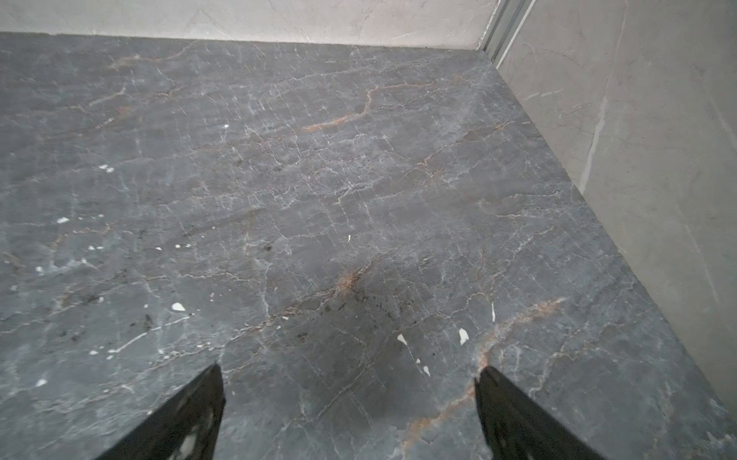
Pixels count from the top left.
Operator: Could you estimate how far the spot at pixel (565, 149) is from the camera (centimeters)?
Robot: 34.5 cm
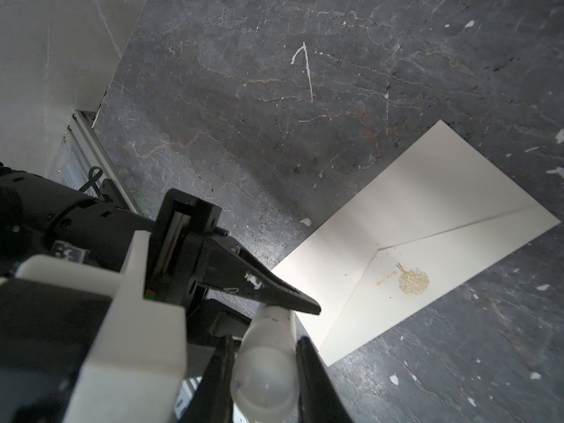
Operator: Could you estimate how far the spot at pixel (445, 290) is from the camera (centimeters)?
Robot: 21.2 cm
